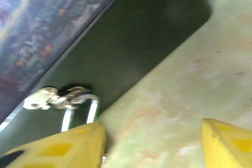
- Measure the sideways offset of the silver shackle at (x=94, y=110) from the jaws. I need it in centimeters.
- left by 4.6 cm
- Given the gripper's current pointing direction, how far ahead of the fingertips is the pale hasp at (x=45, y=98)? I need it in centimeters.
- 2.0 cm
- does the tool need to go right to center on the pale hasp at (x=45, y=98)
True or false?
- false
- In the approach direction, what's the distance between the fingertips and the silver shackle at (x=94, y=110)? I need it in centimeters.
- 4.5 cm
